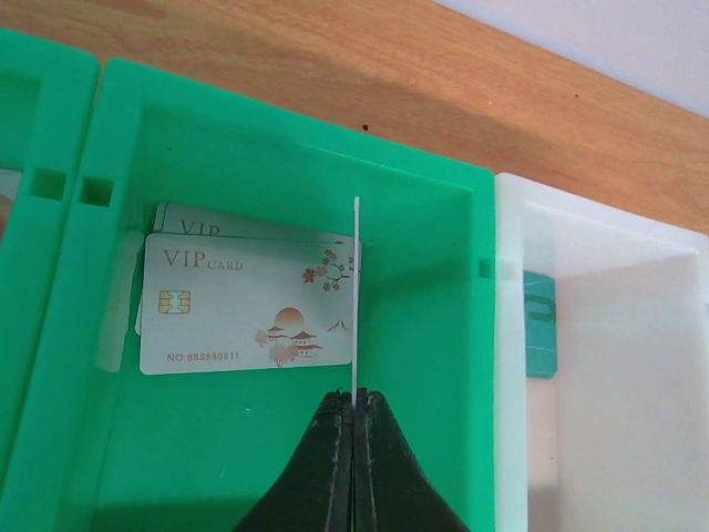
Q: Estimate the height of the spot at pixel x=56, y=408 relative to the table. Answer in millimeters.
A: About 81 mm.
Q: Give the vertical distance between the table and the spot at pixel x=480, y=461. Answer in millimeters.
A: About 79 mm.
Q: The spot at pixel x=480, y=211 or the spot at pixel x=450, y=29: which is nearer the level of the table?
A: The spot at pixel x=450, y=29.
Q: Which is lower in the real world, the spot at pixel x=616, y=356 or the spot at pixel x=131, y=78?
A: The spot at pixel x=616, y=356.
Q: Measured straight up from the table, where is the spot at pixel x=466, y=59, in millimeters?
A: About 0 mm.
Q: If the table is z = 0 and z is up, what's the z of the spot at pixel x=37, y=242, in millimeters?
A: About 79 mm.
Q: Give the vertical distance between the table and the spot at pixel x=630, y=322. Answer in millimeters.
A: About 47 mm.
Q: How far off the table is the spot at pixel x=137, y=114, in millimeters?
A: About 79 mm.
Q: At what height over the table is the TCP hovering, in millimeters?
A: About 97 mm.
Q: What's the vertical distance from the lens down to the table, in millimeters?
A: About 189 mm.
